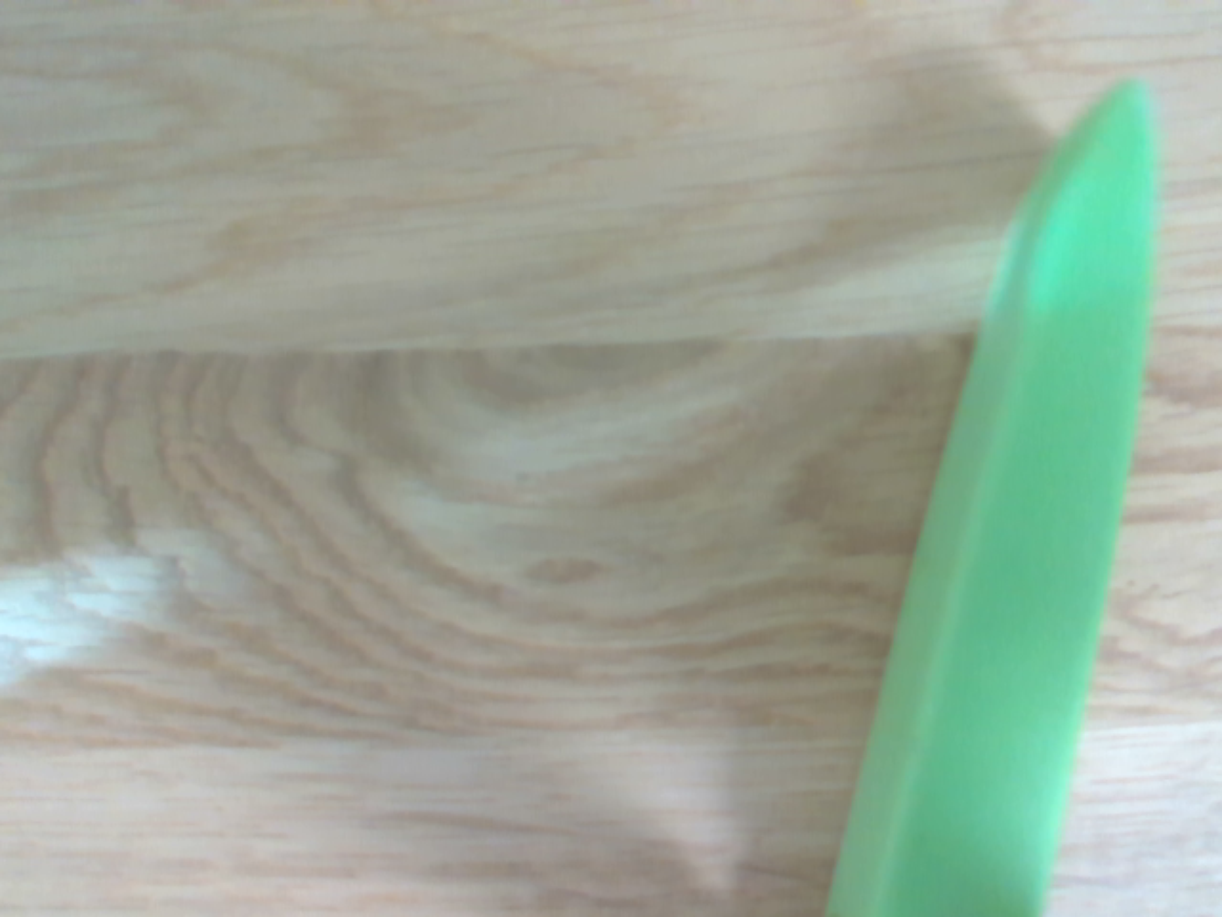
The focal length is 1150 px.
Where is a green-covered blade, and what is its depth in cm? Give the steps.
Position in the image: (1075, 342)
Opposite edges: (936, 488), (1115, 533)
Span in the image = sqrt((1115 - 936)^2 + (533 - 488)^2) = 185 px
Real span: about 2.3 cm
Distance = focal length * real span / span in the image = 1150 * 2.3 / 185 = 14.3 cm
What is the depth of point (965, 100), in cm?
15.7
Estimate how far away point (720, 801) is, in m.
0.15
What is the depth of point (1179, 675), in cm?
15.0
